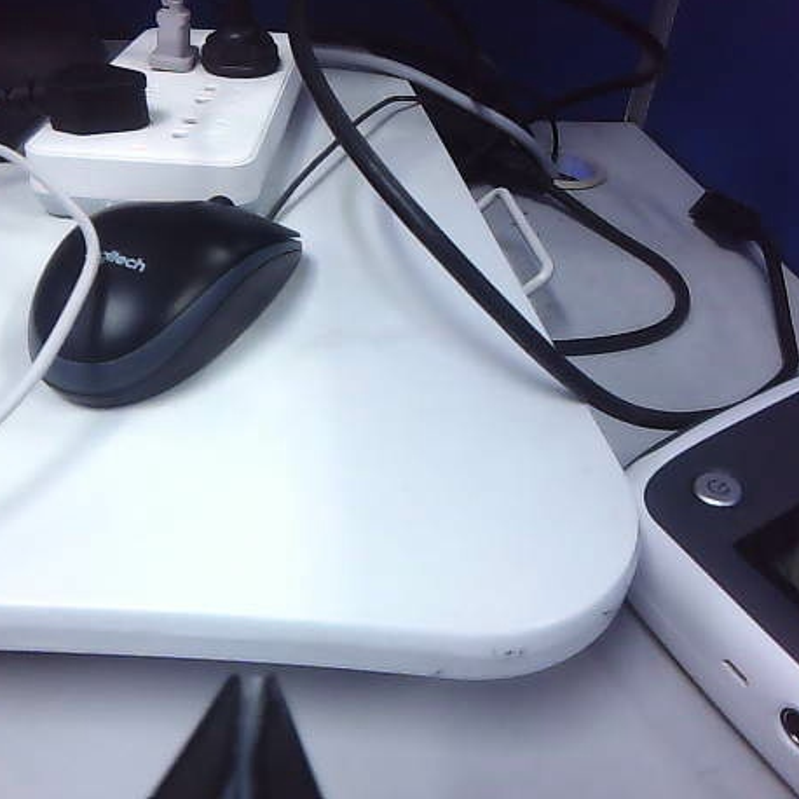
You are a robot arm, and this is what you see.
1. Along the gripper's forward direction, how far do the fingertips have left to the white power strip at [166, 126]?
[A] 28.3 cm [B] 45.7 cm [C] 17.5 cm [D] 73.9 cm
[A]
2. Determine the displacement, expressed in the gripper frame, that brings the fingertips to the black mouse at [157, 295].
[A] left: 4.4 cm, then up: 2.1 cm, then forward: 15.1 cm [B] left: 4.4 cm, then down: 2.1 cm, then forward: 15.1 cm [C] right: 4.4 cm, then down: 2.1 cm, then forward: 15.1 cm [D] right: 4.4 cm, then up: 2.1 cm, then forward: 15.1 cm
[B]
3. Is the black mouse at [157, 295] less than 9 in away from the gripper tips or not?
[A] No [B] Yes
[B]
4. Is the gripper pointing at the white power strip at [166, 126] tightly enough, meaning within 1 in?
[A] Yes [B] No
[B]
